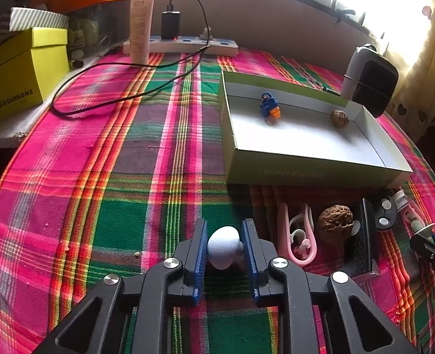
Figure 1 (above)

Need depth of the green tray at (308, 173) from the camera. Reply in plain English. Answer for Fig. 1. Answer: The camera sees the green tray at (308, 173) at a depth of 14.7 cm.
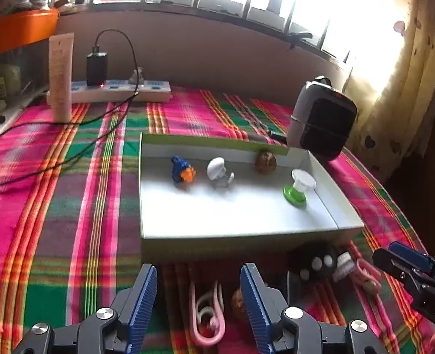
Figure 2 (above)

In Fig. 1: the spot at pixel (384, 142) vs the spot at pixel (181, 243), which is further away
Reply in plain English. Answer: Checking the spot at pixel (384, 142) against the spot at pixel (181, 243), the farther from the camera turns out to be the spot at pixel (384, 142).
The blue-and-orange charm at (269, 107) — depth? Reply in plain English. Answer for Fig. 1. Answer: The blue-and-orange charm at (269, 107) has a depth from the camera of 21.3 cm.
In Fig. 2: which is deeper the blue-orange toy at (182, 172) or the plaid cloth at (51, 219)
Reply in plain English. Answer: For the blue-orange toy at (182, 172) versus the plaid cloth at (51, 219), the deeper object is the blue-orange toy.
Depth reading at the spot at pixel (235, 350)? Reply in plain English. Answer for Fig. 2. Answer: Measured from the camera, the spot at pixel (235, 350) is 12.4 cm away.
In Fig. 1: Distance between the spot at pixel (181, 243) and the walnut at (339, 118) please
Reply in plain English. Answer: The distance separating the spot at pixel (181, 243) and the walnut at (339, 118) is roughly 25.7 cm.
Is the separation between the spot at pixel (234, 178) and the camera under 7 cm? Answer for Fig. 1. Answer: no
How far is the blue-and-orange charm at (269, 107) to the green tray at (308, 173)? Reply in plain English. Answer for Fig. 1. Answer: The estimated distance from the green tray at (308, 173) to the blue-and-orange charm at (269, 107) is 10.2 cm.
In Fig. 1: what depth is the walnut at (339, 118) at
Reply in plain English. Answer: The picture puts the walnut at (339, 118) at a depth of 22.9 cm.
